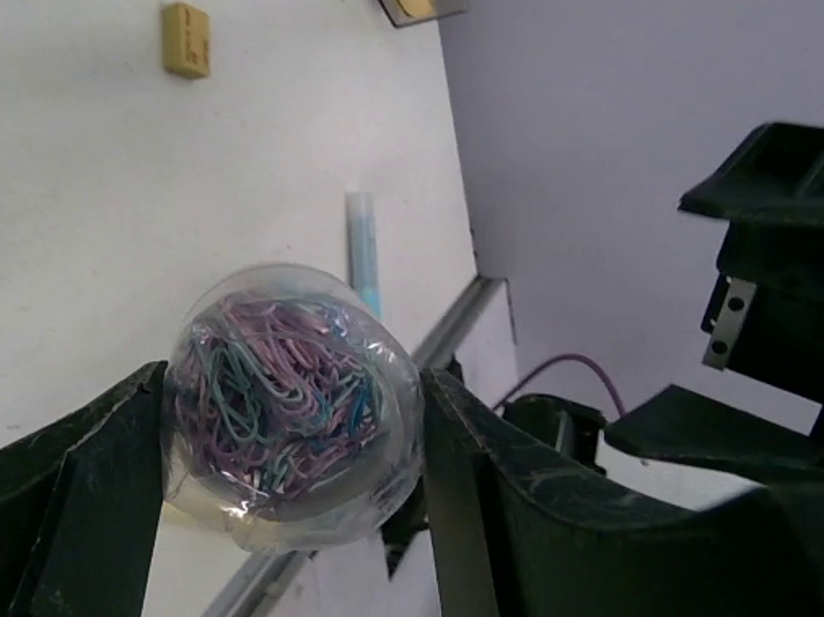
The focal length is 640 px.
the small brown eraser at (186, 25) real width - 2cm
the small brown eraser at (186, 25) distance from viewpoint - 32cm
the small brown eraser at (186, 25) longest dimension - 4cm
